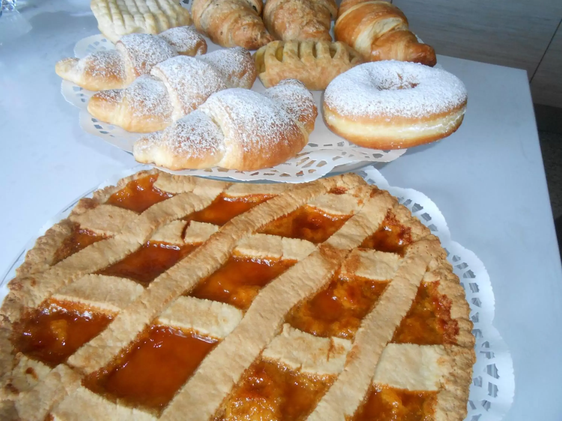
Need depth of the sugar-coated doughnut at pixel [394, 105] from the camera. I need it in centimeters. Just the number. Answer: 41.8
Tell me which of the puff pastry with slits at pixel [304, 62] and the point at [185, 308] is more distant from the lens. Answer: puff pastry with slits at pixel [304, 62]
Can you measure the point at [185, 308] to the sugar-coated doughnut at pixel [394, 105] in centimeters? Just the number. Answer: 19.6
